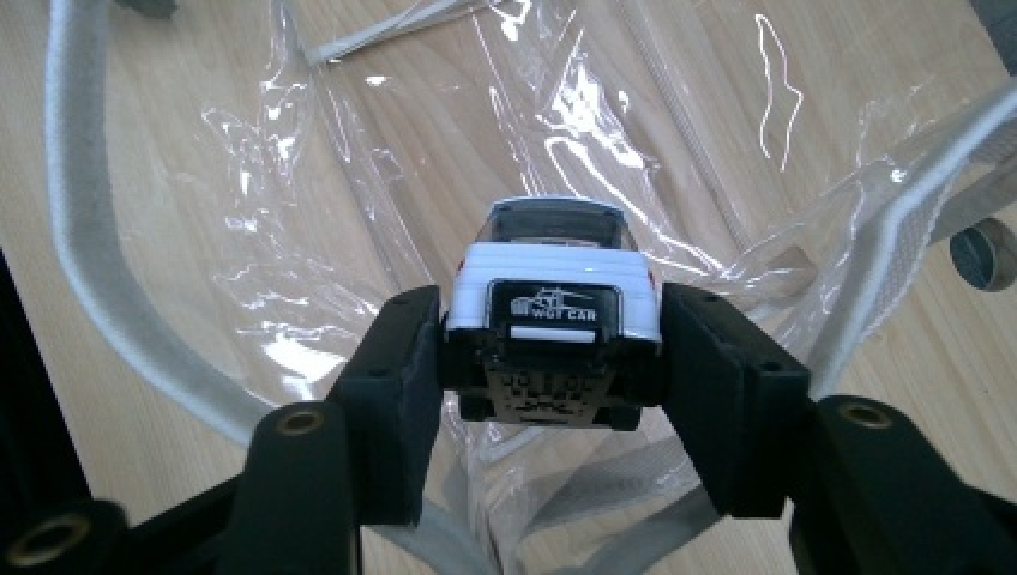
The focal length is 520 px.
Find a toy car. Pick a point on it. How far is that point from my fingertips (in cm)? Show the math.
Where the fingertips would meet: pixel (549, 317), depth ≈ 11.2 cm
Toy car: pixel (552, 319), depth ≈ 9.2 cm
Ahead = object depth − fingertip depth = 9.2 − 11.2 = -2.0 cm
Right of the fingertips ≈ -0.1 cm
Down from the fingertips ≈ -0.1 cm
Distance = √(ahead² + right² + down²) = √((-2.0)² + (-0.1)² + (-0.1)²) = 2.0 cm
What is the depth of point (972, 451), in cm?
30.0
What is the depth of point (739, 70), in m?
0.32
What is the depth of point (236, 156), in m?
0.28
